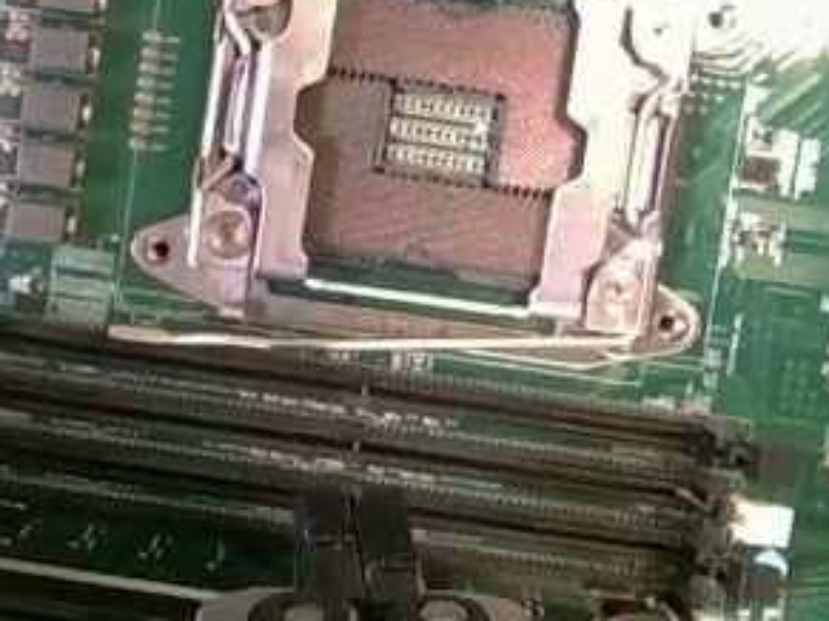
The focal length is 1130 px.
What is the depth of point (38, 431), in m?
0.21
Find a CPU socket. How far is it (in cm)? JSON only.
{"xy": [445, 101], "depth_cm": 20.1}
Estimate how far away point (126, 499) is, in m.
0.20
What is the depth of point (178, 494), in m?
0.21
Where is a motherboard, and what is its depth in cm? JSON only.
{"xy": [576, 95], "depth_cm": 19.7}
